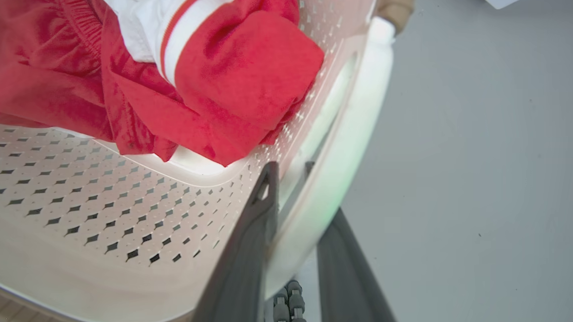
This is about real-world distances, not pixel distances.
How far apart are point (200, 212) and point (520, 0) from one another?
1.931 feet

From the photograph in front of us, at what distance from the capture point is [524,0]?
1.257 ft

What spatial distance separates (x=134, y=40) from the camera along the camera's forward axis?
0.174m

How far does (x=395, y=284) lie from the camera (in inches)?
16.60

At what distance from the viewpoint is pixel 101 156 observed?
226 mm

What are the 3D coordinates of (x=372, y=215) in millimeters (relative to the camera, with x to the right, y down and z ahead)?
(142, 91, 409)

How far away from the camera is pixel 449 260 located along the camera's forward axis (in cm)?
42.3

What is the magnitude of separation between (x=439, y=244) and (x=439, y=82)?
0.899 ft

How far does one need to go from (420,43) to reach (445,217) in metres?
0.293

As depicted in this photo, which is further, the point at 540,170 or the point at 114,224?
the point at 540,170

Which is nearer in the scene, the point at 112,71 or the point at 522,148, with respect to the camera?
the point at 112,71

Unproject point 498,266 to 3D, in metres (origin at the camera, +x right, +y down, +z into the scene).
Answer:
(0.379, 0.189, 0.427)

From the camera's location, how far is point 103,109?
20.3cm

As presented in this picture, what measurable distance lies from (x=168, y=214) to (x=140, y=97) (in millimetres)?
98

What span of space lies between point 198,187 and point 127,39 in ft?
0.441

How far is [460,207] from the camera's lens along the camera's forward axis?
41.7 cm

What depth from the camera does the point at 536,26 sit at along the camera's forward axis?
1.276 ft

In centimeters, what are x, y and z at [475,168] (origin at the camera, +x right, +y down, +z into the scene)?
(32.1, 1.2, 41.2)

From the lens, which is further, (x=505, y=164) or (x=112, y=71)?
(x=505, y=164)

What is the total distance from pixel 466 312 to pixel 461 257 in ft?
0.342

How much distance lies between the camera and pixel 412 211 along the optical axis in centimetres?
41.3
